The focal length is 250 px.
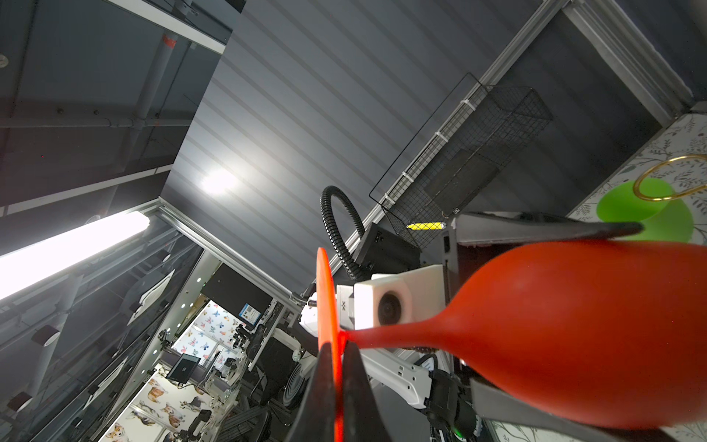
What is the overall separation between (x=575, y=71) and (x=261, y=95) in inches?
30.09

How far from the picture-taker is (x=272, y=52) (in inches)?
24.22

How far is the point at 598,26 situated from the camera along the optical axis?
54.1 cm

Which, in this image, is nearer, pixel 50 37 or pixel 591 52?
pixel 591 52

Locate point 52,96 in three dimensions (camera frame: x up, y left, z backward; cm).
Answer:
(84.6, 218.0, -186.8)

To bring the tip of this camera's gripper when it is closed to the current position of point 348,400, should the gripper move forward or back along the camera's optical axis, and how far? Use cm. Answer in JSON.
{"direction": "back", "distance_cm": 2.7}

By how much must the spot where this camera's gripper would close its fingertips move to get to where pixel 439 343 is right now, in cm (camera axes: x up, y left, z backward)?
(-0.1, -4.3, -1.1)

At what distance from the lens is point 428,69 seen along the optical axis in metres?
0.605

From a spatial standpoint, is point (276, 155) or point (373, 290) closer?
point (373, 290)

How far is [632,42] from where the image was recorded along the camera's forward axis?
1.762 ft

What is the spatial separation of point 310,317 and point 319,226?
1.160 feet

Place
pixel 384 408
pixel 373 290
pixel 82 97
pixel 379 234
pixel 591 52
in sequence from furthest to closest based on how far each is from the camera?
1. pixel 82 97
2. pixel 384 408
3. pixel 591 52
4. pixel 379 234
5. pixel 373 290

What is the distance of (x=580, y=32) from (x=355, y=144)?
21.91 inches

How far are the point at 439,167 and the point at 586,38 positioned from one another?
401 millimetres

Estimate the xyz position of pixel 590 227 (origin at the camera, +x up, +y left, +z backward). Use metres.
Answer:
(-0.005, -0.108, -0.107)

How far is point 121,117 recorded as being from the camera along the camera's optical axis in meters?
2.452

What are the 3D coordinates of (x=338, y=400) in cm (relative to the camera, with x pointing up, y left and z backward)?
(-4.9, 0.0, -6.9)

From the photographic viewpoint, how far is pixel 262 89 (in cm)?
64.5

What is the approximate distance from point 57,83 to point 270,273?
95.88 inches

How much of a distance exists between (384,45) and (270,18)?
282 millimetres

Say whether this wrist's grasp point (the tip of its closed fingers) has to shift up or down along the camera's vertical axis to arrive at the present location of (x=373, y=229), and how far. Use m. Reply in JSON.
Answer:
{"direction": "up", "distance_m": 0.037}

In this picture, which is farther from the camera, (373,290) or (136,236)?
(136,236)

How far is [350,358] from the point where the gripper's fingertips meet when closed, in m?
0.014

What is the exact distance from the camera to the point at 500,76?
0.582 metres

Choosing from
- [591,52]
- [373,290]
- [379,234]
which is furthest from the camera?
[591,52]

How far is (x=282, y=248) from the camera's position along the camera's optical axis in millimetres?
787

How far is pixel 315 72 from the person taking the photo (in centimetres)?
62.3
